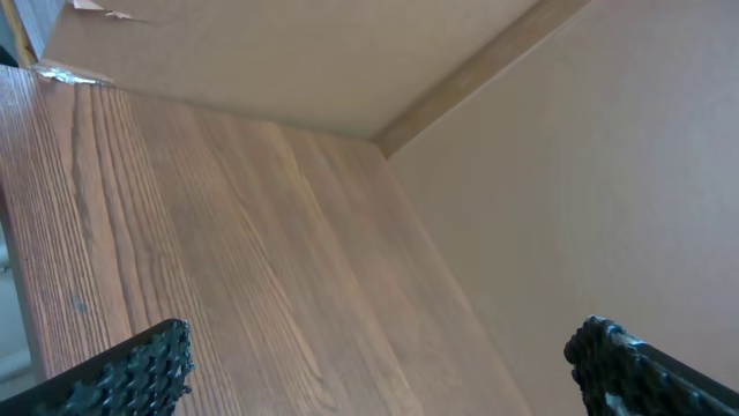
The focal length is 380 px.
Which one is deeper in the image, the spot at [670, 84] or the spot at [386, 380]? spot at [670, 84]
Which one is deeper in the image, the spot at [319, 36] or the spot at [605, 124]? spot at [605, 124]
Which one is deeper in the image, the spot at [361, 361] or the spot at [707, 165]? spot at [707, 165]
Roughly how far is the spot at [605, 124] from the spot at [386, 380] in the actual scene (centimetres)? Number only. 67.1
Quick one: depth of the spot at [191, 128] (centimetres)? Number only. 56.3
